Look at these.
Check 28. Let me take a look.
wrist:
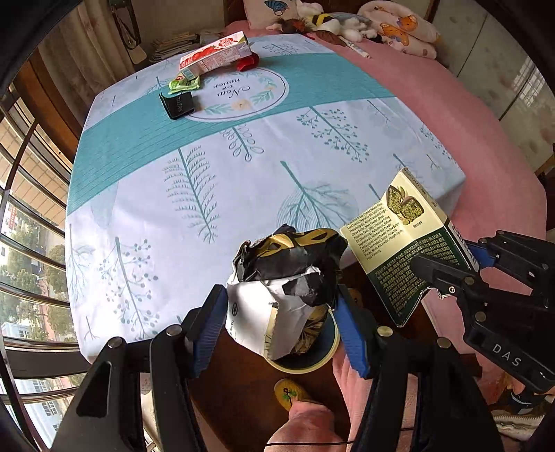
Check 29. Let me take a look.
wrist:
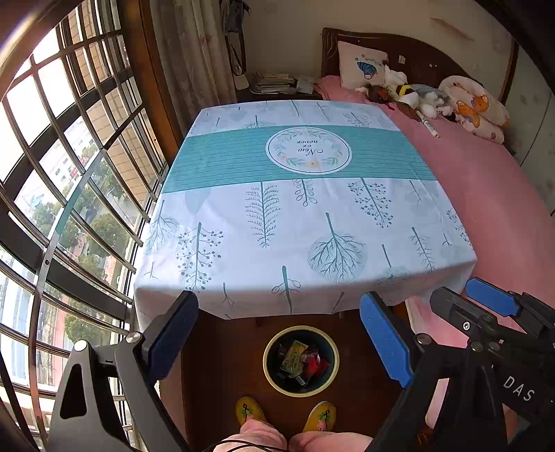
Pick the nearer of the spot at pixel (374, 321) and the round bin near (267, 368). spot at pixel (374, 321)
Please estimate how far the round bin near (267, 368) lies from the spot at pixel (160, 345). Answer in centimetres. 61.8
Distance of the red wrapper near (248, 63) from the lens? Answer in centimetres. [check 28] 31.6
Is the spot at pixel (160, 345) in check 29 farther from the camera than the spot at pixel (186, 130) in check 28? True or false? false
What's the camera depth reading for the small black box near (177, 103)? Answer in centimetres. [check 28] 27.6
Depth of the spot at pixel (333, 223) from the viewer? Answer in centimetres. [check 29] 35.1
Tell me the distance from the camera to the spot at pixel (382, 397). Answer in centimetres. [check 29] 64.8
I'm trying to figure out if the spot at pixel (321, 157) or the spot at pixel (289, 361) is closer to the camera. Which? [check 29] spot at pixel (321, 157)
